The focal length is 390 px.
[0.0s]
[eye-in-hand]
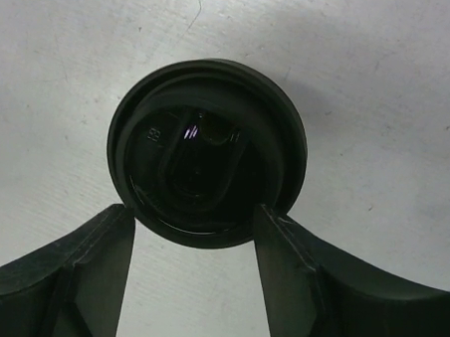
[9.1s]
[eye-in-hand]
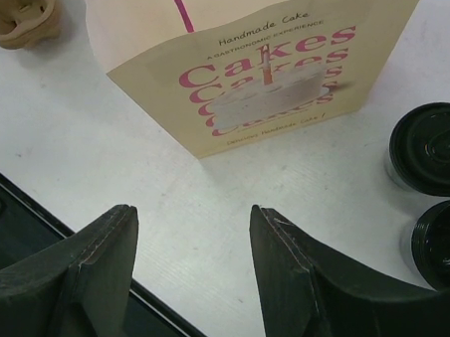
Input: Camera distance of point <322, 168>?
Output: I'd estimate 0.478 m.
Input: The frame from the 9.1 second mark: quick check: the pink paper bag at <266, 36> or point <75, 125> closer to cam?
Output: The nearer one is the pink paper bag at <266, 36>.
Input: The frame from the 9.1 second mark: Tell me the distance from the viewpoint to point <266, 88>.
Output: Estimated at 0.350 m.
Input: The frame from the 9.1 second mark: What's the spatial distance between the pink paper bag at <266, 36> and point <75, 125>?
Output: Just about 0.365 m.
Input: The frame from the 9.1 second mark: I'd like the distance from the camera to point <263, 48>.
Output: Looks like 0.275 m.
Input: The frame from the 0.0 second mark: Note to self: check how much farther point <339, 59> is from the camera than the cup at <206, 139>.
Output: It's 0.086 m deeper.
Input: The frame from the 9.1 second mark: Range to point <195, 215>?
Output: Roughly 0.492 m.
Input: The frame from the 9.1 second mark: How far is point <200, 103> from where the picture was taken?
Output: Looks like 0.336 m.
